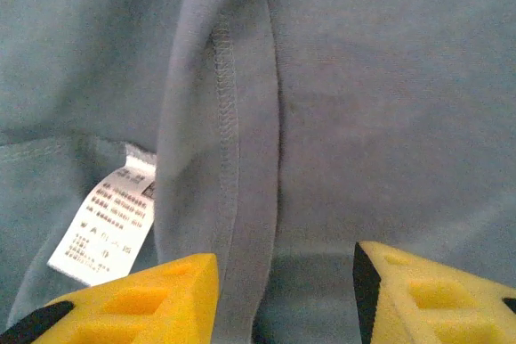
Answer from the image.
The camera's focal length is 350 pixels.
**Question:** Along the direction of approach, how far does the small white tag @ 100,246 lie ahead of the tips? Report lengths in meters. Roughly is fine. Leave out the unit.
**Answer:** 0.03

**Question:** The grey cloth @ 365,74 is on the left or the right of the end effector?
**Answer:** right

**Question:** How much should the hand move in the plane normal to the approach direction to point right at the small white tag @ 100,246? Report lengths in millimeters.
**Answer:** 70 to the left, 25 down

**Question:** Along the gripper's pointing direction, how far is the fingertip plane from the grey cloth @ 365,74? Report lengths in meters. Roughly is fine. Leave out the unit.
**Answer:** 0.06

